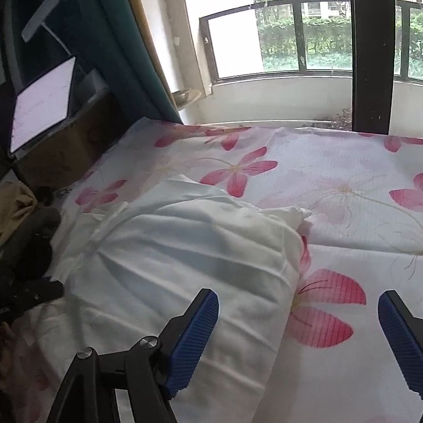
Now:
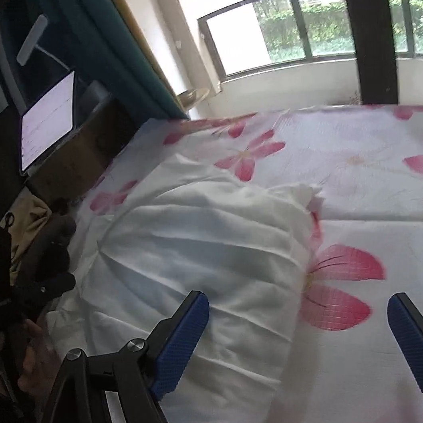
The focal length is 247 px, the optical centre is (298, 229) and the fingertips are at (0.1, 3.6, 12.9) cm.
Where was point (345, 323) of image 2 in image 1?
[328, 341]
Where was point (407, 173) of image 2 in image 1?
[392, 206]
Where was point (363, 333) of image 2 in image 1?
[345, 351]
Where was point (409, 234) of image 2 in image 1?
[391, 264]
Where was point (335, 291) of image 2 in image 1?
[320, 312]
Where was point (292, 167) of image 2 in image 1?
[283, 188]
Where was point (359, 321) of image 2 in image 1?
[341, 340]
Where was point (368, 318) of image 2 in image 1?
[350, 337]
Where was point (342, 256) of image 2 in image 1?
[328, 280]
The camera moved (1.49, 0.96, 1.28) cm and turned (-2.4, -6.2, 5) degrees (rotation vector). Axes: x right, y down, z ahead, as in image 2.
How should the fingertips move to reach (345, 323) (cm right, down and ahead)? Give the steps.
In image 1: (328, 341)
Lens distortion: large, but it mostly cancels out here
With the camera's turn undone = (328, 341) rotated by (2.4, 6.2, -5) degrees = (364, 327)
Parallax in x = 364 - 345 = 19 px
Pixels from centre = 364 - 298 = 66 px
Depth = (focal length * move right - pixels from centre * move ahead) / parallax = (247 * 1.49 - 66 * 1.28) / 19 = (368.03 - 84.48) / 19 = 283.55 / 19 = 14.9 cm
Right of the camera ≈ 3.0 cm
Down from the camera ≈ 6.0 cm
From the fingertips = (right, down, depth) - fingertips = (3.0, 6.0, 14.9) - (0.1, 3.6, 12.9) = (2.9, 2.4, 2.0) cm
Would closing now pinch that exact spot? no
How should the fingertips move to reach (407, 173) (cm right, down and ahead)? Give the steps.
In image 1: (392, 206)
Lens distortion: too large to triangulate
Estimated depth ≈ 21.1 cm
Right of the camera ≈ 10.2 cm
Down from the camera ≈ -5.2 cm
From the fingertips = (right, down, depth) - fingertips = (10.2, -5.2, 21.1) - (0.1, 3.6, 12.9) = (10.1, -8.8, 8.2) cm
Would closing now pinch that exact spot? no
